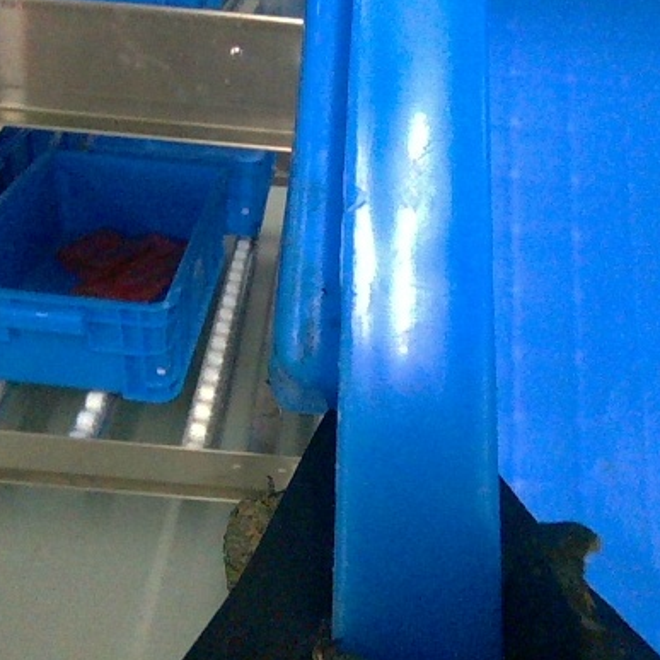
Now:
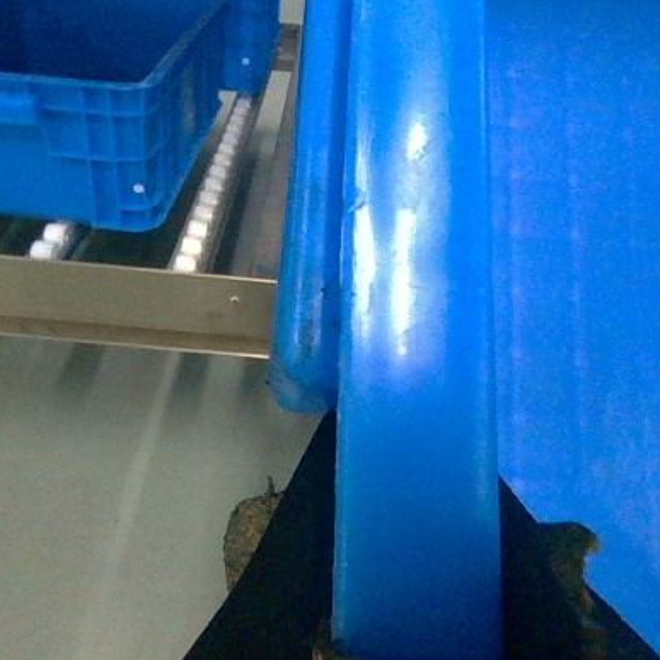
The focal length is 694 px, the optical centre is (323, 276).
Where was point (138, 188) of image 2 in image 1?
[161, 371]
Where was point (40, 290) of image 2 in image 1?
[86, 458]
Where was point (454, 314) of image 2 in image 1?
moved
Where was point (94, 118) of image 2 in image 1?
[128, 327]
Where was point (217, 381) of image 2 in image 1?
hidden
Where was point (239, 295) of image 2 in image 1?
[240, 464]
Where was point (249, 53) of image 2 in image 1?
[248, 205]
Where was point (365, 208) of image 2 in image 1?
moved
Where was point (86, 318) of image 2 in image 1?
[120, 476]
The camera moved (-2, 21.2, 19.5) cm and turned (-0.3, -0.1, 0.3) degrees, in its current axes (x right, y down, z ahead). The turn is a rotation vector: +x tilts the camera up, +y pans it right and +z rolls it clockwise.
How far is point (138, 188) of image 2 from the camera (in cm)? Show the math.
Same point in image 1: (161, 371)
Lens distortion: small
Corrected for the turn = (161, 371) rotated by (0.3, 0.1, -0.3) degrees = (163, 368)
Disparity in y = 368 - 188 = 180 px
Pixels from centre = 368 - 276 = 92 px
Depth = (focal length · move down - pixels from centre · move ahead) / disparity = (694 · 21.2 - 92 · 19.5) / 180 = (14712.8 - 1794) / 180 = 12918.8 / 180 = 71.8 cm
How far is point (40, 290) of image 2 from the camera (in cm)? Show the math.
Same point in image 1: (86, 458)
Lens distortion: small
Corrected for the turn = (86, 458) rotated by (0.3, 0.1, -0.3) degrees = (89, 455)
Disparity in y = 455 - 290 = 165 px
Pixels from centre = 455 - 276 = 179 px
Depth = (focal length · move down - pixels from centre · move ahead) / disparity = (694 · 21.2 - 179 · 19.5) / 165 = (14712.8 - 3490.5) / 165 = 11222.3 / 165 = 68.0 cm
